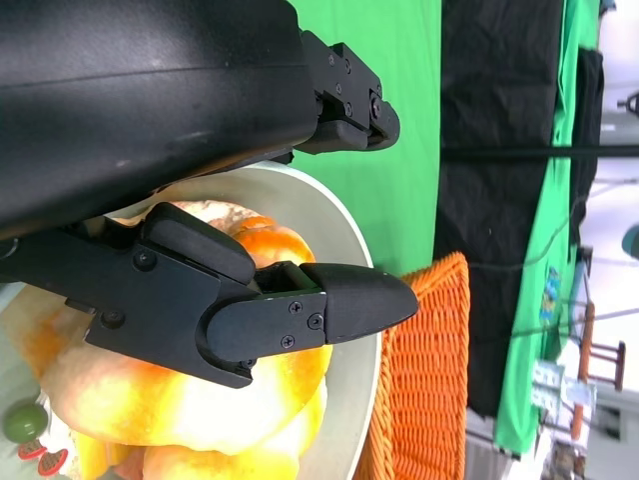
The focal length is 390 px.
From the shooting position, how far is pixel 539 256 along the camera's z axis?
0.82m

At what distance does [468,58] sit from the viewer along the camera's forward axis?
0.82m

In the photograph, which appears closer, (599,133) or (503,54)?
(503,54)

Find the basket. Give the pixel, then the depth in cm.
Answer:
(419,379), 43.5 cm

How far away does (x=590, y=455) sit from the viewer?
3.866ft

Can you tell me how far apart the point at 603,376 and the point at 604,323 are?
3.329 ft

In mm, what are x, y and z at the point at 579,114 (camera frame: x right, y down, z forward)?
(657, -327, 1002)

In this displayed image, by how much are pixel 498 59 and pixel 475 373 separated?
697mm

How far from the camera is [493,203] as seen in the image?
83.1cm

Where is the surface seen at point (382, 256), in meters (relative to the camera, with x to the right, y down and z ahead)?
(0.062, 0.017, 0.426)

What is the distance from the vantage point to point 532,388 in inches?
35.48

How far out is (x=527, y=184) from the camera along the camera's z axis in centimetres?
78.5

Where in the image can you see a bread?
[200,400]

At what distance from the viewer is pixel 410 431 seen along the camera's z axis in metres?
0.45

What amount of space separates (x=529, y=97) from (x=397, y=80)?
50.0cm

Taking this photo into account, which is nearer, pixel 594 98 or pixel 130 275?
pixel 130 275

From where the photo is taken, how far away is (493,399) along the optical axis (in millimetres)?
915

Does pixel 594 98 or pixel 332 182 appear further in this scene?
pixel 594 98

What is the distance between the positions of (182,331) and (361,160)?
0.31m
